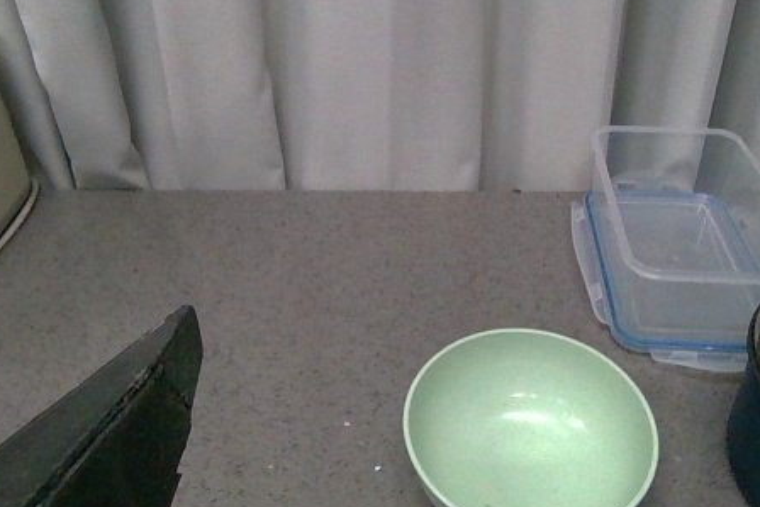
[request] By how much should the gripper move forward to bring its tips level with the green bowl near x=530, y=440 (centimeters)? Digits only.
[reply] 19.8
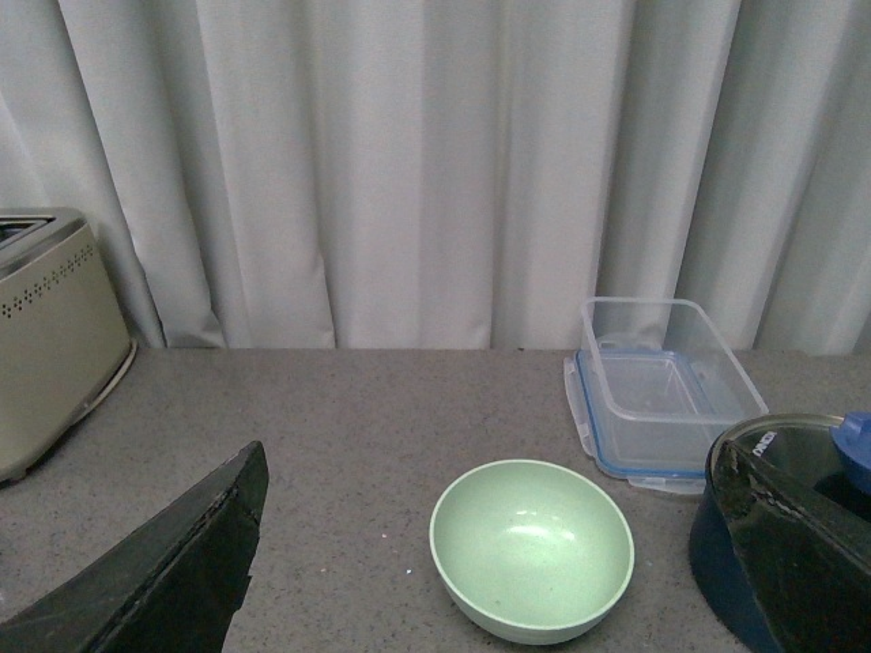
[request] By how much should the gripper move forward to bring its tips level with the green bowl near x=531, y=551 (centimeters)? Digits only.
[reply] 19.6
